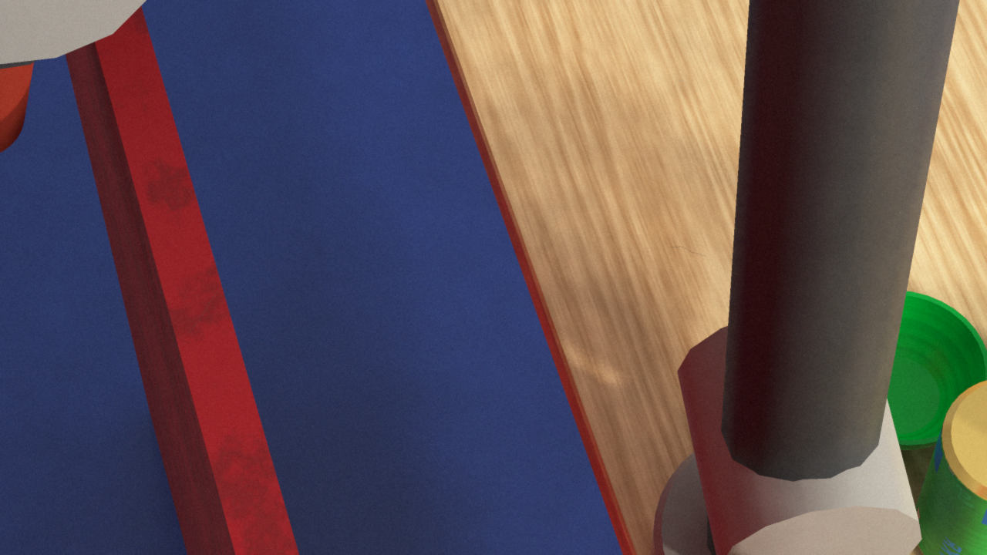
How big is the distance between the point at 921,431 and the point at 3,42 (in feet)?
2.323

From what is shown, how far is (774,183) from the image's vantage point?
1.025 m

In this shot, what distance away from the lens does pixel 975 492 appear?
1.307 metres

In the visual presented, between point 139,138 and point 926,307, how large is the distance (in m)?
0.633

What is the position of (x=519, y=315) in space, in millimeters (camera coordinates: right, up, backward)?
(23, -34, -2316)

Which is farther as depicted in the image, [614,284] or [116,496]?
[116,496]

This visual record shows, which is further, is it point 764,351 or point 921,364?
point 921,364

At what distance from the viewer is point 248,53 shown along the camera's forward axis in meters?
2.460

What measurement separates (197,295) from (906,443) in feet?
1.958

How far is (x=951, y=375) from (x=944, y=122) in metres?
0.178

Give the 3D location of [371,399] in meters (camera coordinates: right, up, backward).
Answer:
(-0.106, -0.106, -2.273)

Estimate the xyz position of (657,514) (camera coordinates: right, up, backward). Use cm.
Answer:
(8.7, -12.6, -138.1)

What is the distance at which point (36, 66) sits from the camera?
8.044ft

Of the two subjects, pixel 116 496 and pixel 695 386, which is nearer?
pixel 695 386

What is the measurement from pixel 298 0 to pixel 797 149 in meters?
1.544

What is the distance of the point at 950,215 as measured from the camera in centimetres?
151.5

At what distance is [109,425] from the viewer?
225.9 cm

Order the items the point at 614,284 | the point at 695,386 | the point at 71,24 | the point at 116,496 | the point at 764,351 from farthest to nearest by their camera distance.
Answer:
the point at 116,496 → the point at 614,284 → the point at 695,386 → the point at 764,351 → the point at 71,24

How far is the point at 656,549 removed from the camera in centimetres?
137.2

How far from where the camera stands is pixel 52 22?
2.858 feet

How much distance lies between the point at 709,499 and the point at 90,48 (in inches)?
15.88

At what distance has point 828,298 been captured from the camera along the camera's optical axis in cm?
108.2

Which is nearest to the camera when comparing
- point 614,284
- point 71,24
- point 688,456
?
point 71,24
